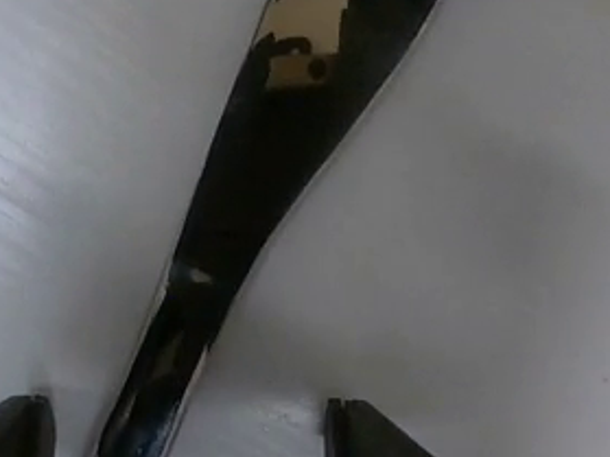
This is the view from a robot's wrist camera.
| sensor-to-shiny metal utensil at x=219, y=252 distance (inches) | 5.4 |
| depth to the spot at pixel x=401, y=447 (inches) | 4.6 |
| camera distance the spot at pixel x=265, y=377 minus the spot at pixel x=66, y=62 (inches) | 0.8 |
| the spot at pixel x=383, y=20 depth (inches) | 4.9 |
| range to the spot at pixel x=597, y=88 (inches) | 5.1 |
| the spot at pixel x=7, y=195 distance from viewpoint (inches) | 5.2 |
